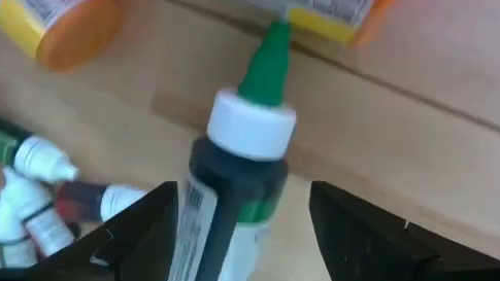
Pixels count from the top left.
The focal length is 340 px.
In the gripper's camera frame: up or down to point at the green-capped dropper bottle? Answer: Up.
